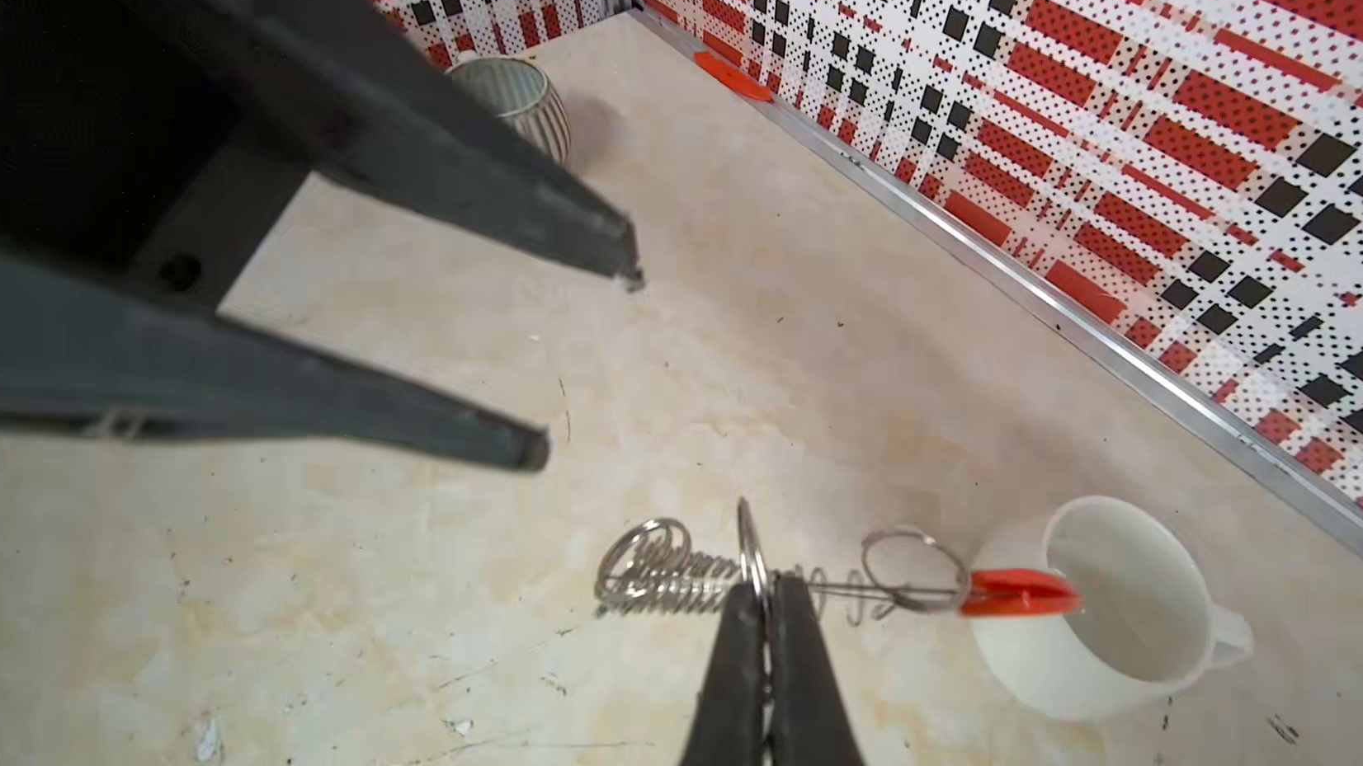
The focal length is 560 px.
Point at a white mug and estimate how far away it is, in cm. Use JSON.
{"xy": [1094, 662], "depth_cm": 24.2}
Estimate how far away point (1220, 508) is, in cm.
38.2
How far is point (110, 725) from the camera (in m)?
0.269
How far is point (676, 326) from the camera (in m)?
0.428
